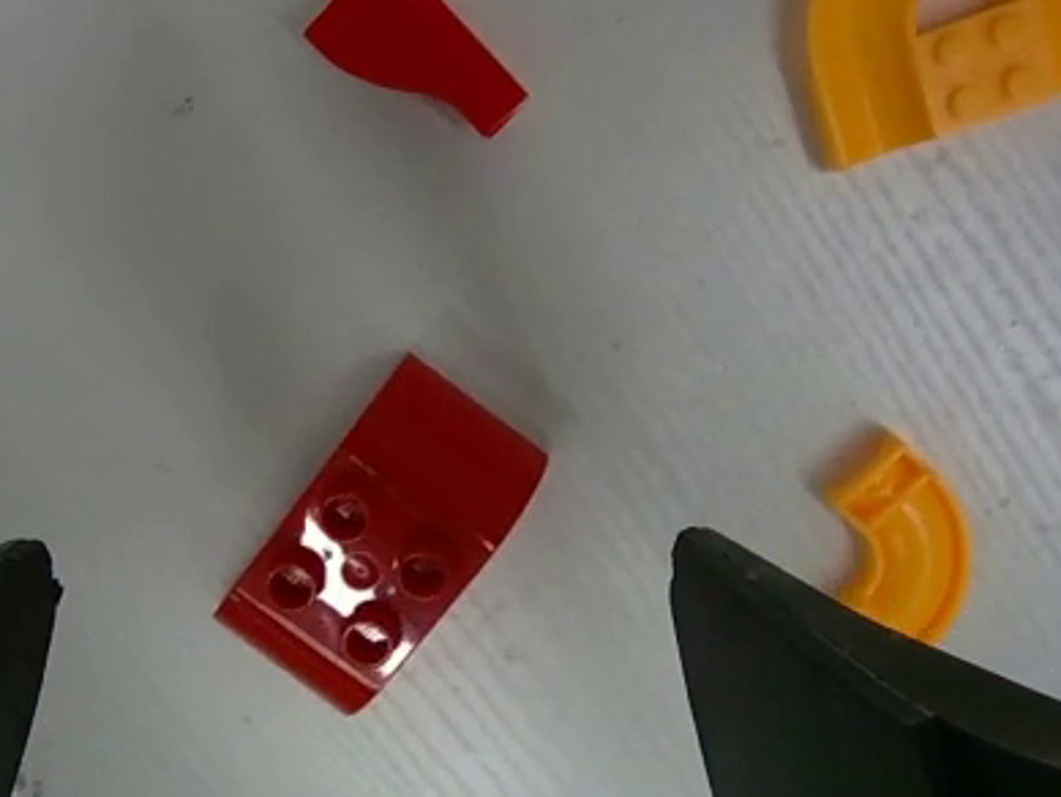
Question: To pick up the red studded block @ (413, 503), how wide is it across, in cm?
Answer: 3.1 cm

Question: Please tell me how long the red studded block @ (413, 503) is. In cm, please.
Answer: 5.8 cm

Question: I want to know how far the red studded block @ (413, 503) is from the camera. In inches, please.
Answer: 7.2 in

